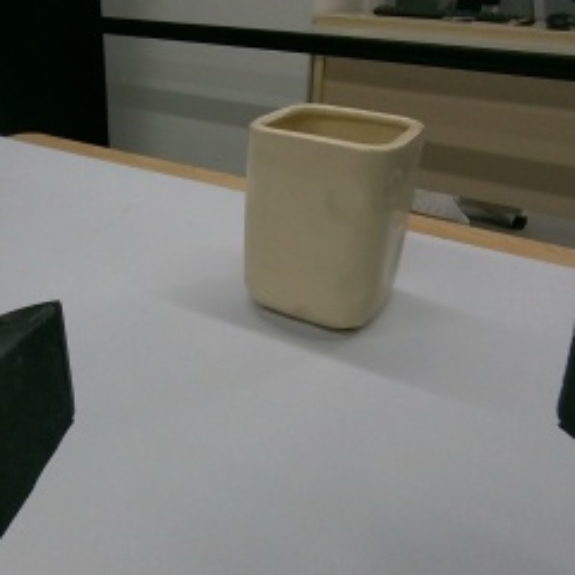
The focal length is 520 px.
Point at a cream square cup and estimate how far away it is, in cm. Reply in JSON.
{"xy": [334, 156], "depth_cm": 24.5}
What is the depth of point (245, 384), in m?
0.25
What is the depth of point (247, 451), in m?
0.22
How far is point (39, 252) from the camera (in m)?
0.37
